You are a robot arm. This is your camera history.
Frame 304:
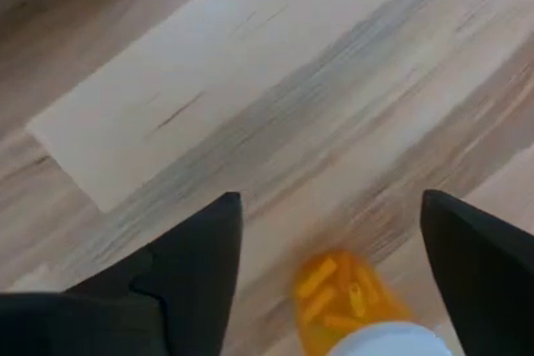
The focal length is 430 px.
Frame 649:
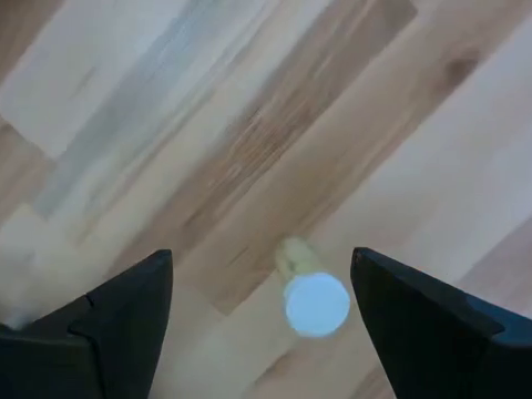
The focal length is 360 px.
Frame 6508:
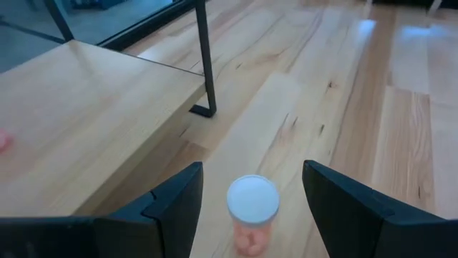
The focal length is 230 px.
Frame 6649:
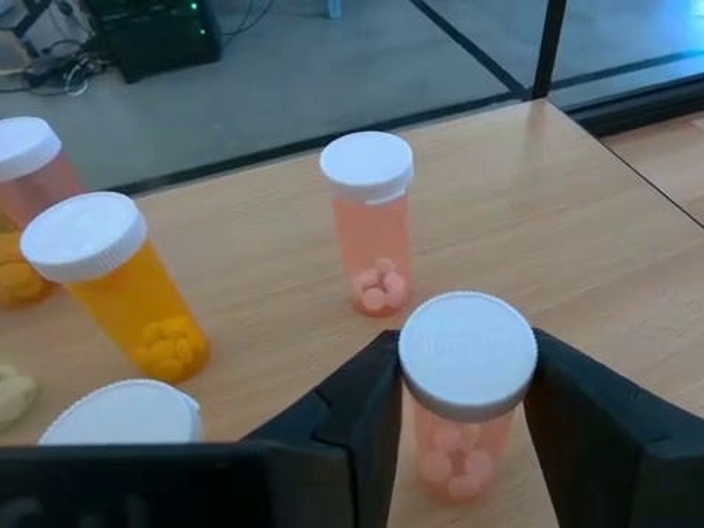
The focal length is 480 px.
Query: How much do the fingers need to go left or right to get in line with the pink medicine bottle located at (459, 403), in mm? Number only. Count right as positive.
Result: -2
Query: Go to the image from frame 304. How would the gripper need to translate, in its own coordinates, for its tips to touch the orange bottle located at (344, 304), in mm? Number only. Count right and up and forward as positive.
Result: [8, -52, 25]
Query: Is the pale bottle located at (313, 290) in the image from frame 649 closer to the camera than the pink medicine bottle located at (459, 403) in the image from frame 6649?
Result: No
